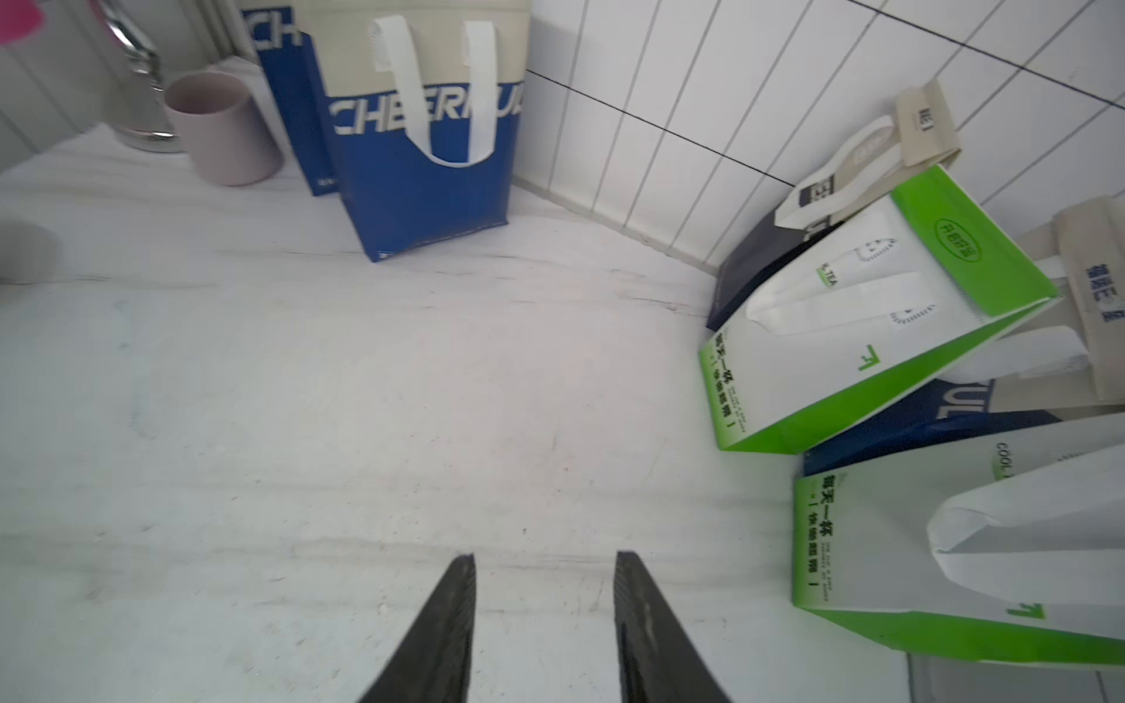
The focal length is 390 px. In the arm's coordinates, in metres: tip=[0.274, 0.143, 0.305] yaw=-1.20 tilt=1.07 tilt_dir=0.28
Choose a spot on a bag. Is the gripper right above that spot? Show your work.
Bag: at (958, 548)
Where the gripper would land: (493, 621)
Error right in the picture ≈ 0.288 m
Error up in the picture ≈ 0.035 m
Picture right, in the arm's axes = (cos(yaw), sin(yaw)) = (cos(-1.20), sin(-1.20)) = (0.362, -0.932)
Picture up, in the arm's axes = (-sin(yaw), cos(yaw)) = (0.932, 0.362)
Move = error right · picture right + error up · picture up = 0.288 · (0.362, -0.932) + 0.035 · (0.932, 0.362) = (0.137, -0.256) m
Goal = tip + move = (0.274, 0.143) + (0.137, -0.256) = (0.411, -0.113) m
Length of the move = √(0.137² + (-0.256)²) = 0.290 m
Lined up (within 0.02 m)? 0.290 ≥ 0.02, so no
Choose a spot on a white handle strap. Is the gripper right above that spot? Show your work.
White handle strap: at (892, 294)
Where the gripper would land: (493, 621)
Error right in the picture ≈ 0.265 m
Error up in the picture ≈ 0.183 m
Picture right, in the arm's axes = (cos(yaw), sin(yaw)) = (cos(-1.20), sin(-1.20)) = (0.362, -0.932)
Picture up, in the arm's axes = (-sin(yaw), cos(yaw)) = (0.932, 0.362)
Move = error right · picture right + error up · picture up = 0.265 · (0.362, -0.932) + 0.183 · (0.932, 0.362) = (0.266, -0.181) m
Goal = tip + move = (0.274, 0.143) + (0.266, -0.181) = (0.540, -0.038) m
Length of the move = √(0.266² + (-0.181)²) = 0.322 m
Lined up (within 0.02 m)? 0.322 ≥ 0.02, so no
